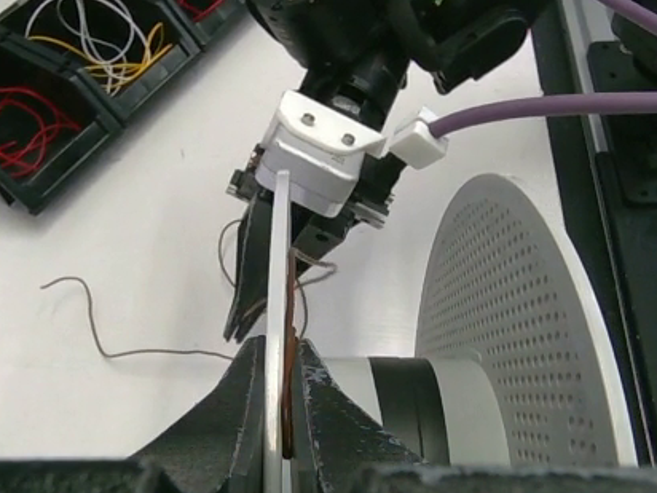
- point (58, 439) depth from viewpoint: 0.453 m.
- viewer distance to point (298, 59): 0.347 m.
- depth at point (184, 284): 0.525 m.
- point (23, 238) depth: 0.559 m.
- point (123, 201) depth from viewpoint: 0.577 m.
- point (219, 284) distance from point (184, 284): 0.030 m.
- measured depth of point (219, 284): 0.523 m.
